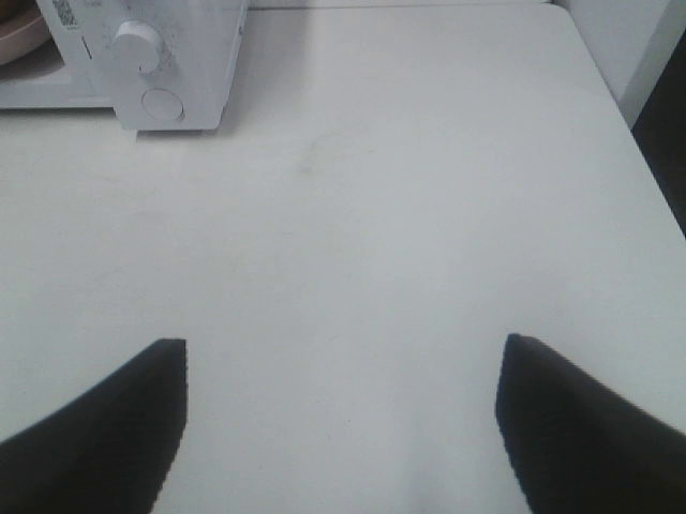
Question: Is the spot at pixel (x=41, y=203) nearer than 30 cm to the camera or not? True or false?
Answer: False.

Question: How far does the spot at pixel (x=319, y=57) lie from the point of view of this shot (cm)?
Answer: About 62 cm.

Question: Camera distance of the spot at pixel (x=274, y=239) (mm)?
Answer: About 451 mm.

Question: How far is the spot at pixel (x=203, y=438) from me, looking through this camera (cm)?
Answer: About 35 cm.

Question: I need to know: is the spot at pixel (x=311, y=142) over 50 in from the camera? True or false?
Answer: False.

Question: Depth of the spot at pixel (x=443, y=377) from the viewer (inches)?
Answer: About 15 in.

